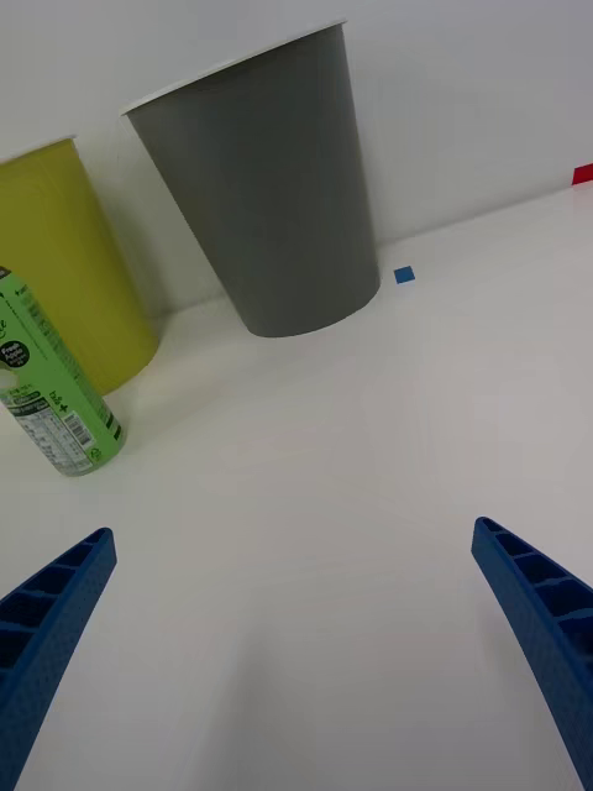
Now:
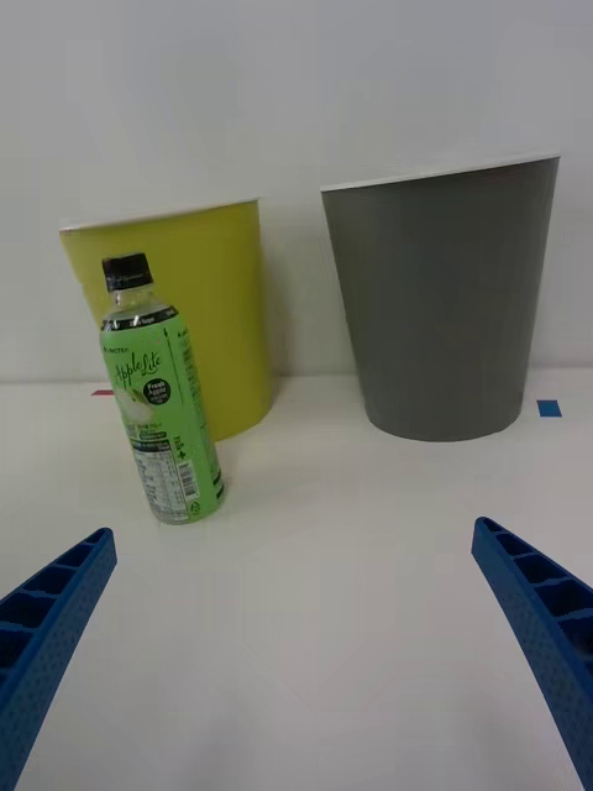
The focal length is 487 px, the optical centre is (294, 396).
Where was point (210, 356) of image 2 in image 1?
[73, 310]
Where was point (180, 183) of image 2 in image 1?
out of view
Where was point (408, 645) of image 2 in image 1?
[298, 504]
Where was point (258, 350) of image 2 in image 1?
[123, 293]
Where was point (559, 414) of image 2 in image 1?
[412, 278]
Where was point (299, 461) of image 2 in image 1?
[189, 386]
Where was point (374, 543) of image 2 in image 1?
[263, 433]
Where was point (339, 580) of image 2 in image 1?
[236, 473]
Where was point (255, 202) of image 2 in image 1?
[69, 140]
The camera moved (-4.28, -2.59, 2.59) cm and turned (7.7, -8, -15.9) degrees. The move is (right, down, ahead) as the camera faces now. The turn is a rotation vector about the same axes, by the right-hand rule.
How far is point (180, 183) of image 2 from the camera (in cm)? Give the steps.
Same point in image 1: out of view, so can't triangulate
Depth by eye ~ 57.3 cm
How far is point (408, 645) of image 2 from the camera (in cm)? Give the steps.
Same point in image 1: (298, 504)
Lens distortion: small
With the camera's turn undone = (298, 504) rotated by (-7.7, 8, 15.9) degrees = (327, 582)
Parallax in x = 327 - 408 = -81 px
Pixels from centre = 327 - 294 = 33 px
Depth = (focal length * move right - pixels from centre * move ahead) / parallax = (487 * (-4.28) - 33 * 2.59) / (-81) = (-2084.36 - 85.47) / (-81) = -2169.83 / (-81) = 26.8 cm
